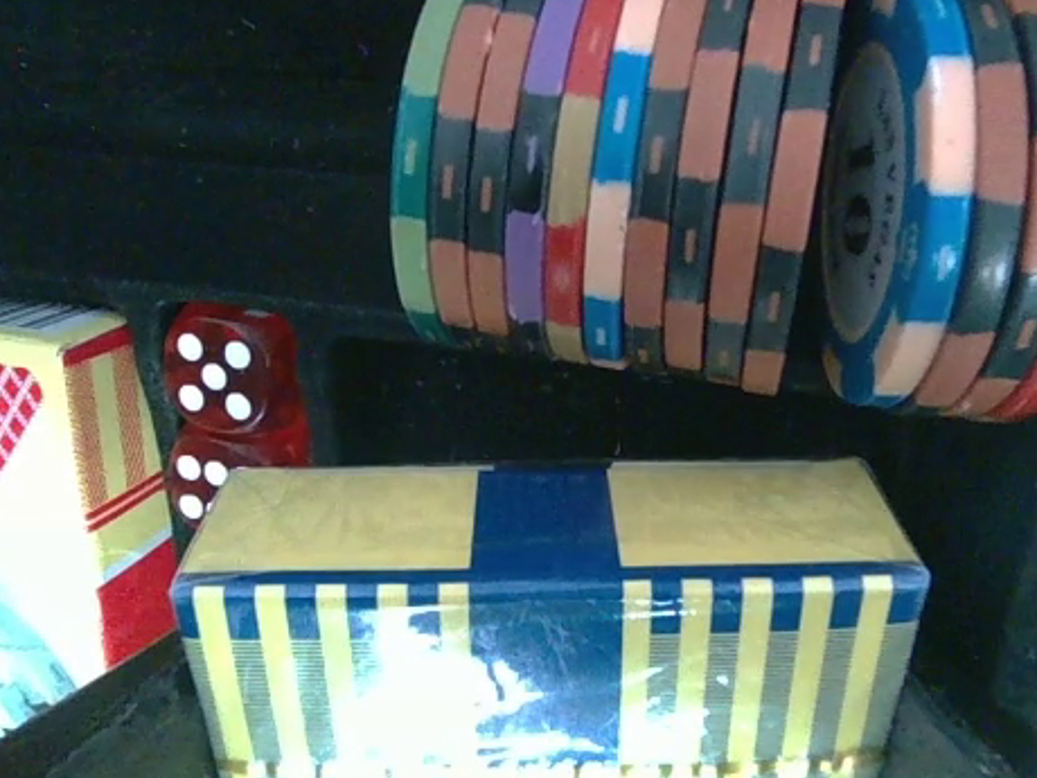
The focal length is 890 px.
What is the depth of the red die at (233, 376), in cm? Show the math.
Physical size ≈ 1.6 cm
Endpoints: (233, 307), (233, 431)
Size in the image = 431 - 307 = 124 px
Distance from the camera = focal length · physical size / size in the image = 890 · 1.6 / 124 = 11.5 cm
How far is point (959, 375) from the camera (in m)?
0.071
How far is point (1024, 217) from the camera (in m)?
0.064
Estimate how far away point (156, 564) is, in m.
0.127
